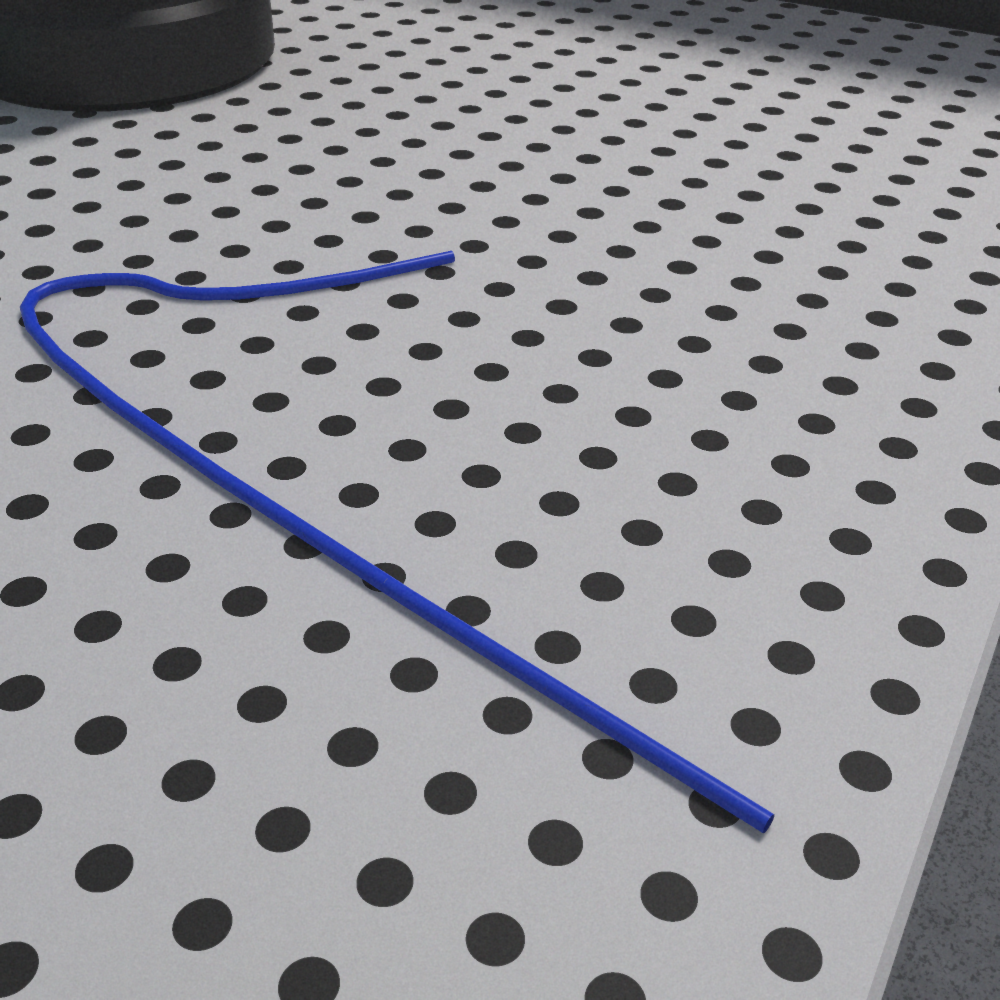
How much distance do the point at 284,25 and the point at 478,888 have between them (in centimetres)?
45.4

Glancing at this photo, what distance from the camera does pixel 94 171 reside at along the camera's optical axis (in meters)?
0.406

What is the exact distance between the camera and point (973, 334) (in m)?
0.329

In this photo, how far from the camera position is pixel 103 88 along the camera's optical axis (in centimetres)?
44.1

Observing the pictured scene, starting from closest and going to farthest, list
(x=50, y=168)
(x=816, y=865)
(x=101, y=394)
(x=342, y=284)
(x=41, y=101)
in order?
(x=816, y=865), (x=101, y=394), (x=342, y=284), (x=50, y=168), (x=41, y=101)

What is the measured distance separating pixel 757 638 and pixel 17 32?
1.171ft

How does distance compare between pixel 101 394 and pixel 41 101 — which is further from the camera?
pixel 41 101

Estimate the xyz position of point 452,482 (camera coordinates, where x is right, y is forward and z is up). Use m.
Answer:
(-0.011, 0.272, 0.004)

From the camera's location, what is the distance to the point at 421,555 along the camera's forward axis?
0.251 metres

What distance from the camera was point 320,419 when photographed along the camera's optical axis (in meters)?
0.291

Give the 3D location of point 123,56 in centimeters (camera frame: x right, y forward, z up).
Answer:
(-13.8, 43.6, 16.2)

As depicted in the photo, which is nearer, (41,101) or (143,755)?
(143,755)

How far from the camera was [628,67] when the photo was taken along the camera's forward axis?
0.500 m

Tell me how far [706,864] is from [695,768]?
0.017 m

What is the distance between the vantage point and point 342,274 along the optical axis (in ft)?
1.124

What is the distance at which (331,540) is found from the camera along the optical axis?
0.249 meters

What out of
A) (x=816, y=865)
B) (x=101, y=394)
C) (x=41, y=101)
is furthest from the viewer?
(x=41, y=101)

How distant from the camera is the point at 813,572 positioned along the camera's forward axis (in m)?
0.249

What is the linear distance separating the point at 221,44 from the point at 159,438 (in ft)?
0.786

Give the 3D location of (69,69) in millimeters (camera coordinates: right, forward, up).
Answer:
(-157, 436, 157)

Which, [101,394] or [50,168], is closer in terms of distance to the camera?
[101,394]

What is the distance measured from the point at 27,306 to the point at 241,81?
19.1 centimetres

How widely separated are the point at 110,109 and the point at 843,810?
0.378m
